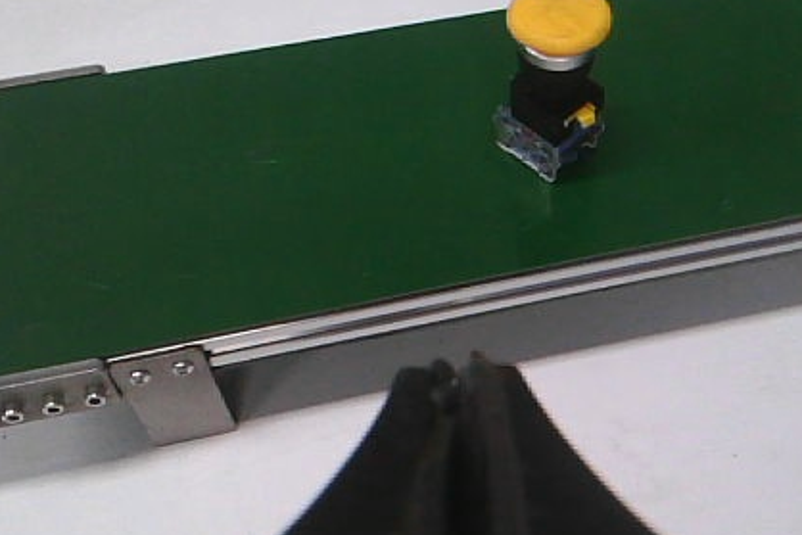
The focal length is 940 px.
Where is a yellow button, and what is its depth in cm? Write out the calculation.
Position in the image: (559, 16)
Edge pixels: (507, 18), (611, 18)
Size in pixels = 611 - 507 = 104 px
Real size: about 3.7 cm
Depth = focal length * real size / size in pixels = 940 * 3.7 / 104 = 33.4 cm
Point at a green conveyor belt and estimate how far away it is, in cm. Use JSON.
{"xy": [144, 208], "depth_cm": 38.5}
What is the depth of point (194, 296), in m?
0.358
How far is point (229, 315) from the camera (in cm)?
35.3
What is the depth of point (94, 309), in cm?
35.5
